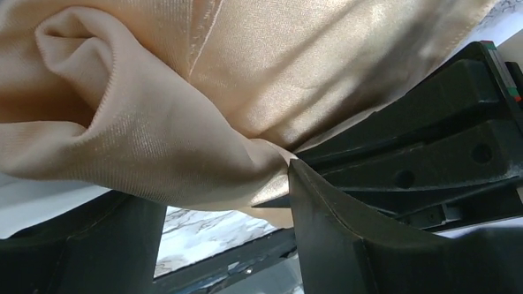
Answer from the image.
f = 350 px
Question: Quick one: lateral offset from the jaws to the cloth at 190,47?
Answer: Estimate: 0.9 centimeters left.

